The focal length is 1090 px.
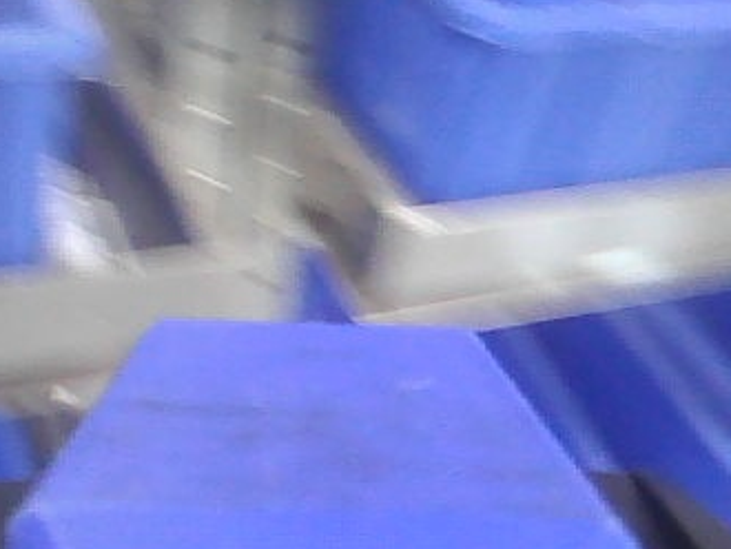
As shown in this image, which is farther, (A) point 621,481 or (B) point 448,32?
(B) point 448,32

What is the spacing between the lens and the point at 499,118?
0.743 metres

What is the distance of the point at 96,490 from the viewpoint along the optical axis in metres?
0.083

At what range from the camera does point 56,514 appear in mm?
78

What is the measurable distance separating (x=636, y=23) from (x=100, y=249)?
375 mm

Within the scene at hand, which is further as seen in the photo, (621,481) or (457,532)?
(621,481)

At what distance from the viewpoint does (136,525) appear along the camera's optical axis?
7.9 centimetres

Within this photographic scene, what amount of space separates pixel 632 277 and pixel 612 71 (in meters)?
0.182

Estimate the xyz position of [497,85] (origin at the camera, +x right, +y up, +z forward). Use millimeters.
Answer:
(86, 125, 723)

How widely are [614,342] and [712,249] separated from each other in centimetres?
107.0

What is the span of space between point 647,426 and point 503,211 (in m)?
1.116

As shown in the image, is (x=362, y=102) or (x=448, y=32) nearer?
(x=448, y=32)

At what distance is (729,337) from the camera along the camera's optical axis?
190.1 centimetres

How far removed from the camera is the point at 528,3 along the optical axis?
69.5 cm

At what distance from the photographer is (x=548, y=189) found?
0.808 meters

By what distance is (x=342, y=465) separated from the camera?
91 mm

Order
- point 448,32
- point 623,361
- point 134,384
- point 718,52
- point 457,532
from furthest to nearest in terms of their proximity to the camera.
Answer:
point 623,361, point 718,52, point 448,32, point 134,384, point 457,532

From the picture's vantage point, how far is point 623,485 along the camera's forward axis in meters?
0.109

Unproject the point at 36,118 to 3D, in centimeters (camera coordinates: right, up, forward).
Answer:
(-17.5, 8.3, 57.1)

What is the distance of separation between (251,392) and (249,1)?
1.878ft

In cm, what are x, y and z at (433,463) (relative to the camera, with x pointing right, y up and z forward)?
(0.6, -1.6, 9.2)

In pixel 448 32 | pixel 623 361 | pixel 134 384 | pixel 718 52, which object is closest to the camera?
pixel 134 384
